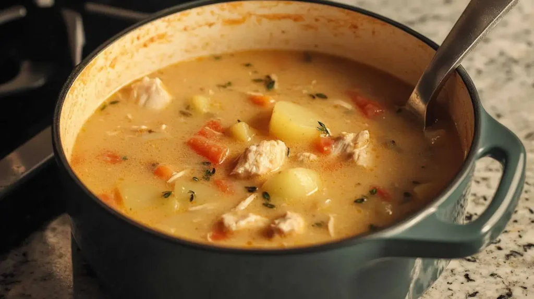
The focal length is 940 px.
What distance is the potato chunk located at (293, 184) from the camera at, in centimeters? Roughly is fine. 52 centimetres
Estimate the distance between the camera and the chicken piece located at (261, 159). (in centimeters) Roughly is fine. 54 centimetres
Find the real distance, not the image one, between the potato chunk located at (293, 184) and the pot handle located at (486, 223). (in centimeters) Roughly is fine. 12 centimetres
